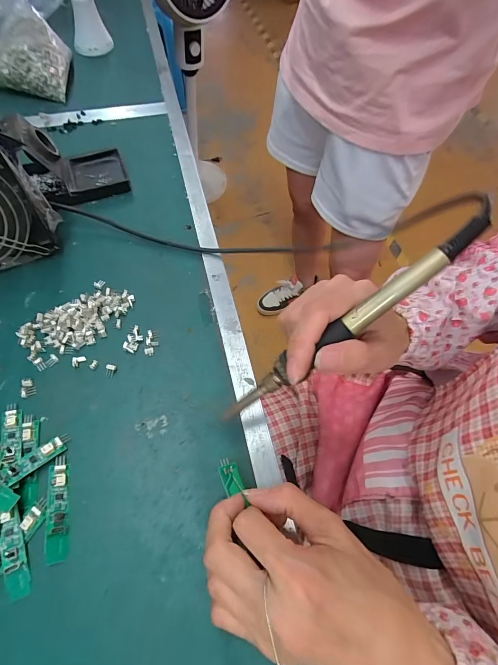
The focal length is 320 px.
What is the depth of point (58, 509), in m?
0.231
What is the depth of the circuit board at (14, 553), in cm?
21.8
